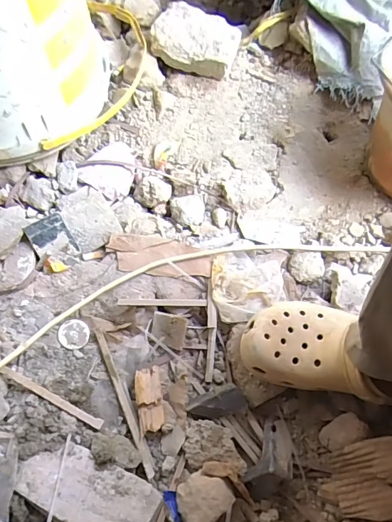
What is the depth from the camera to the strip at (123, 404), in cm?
50.1
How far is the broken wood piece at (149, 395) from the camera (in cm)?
50.1
